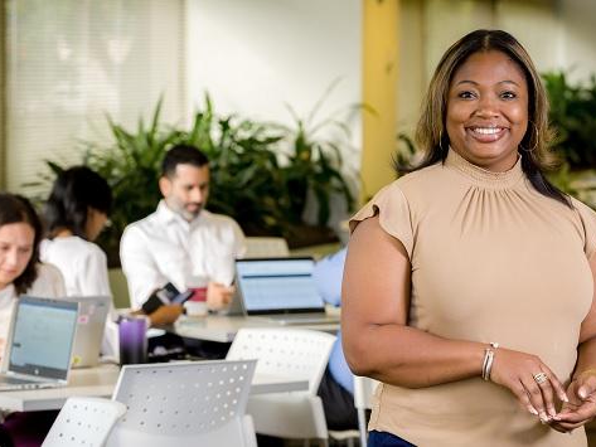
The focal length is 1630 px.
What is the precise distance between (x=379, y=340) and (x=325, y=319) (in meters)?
4.40

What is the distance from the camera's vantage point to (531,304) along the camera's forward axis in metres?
2.70

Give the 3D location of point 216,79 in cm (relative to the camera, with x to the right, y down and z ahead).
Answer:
(-55, -96, 1087)

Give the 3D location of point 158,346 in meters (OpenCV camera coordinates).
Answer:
(-0.57, 0.50, 6.61)

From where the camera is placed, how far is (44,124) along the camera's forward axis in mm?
9400

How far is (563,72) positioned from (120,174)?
329 inches

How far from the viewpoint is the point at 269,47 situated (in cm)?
1079

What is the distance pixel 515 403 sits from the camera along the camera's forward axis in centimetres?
270

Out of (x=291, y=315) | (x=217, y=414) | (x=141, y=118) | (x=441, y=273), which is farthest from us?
(x=141, y=118)

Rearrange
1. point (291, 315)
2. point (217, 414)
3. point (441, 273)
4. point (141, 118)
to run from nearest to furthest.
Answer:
point (441, 273)
point (217, 414)
point (291, 315)
point (141, 118)

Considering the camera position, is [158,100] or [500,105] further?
[158,100]

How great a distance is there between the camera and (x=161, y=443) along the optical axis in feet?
14.8

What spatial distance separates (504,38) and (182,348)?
4.59 m

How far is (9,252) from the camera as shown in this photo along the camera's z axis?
225 inches

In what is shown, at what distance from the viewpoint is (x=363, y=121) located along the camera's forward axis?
427 inches

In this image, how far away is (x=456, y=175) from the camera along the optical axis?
2788 millimetres

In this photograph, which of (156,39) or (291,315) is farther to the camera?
(156,39)

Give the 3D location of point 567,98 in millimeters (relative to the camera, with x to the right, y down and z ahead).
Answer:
(2739, -1268, 16674)

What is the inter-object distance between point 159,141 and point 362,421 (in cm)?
442

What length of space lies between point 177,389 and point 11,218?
147 cm

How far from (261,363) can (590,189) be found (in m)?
6.50

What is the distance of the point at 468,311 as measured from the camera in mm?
2675
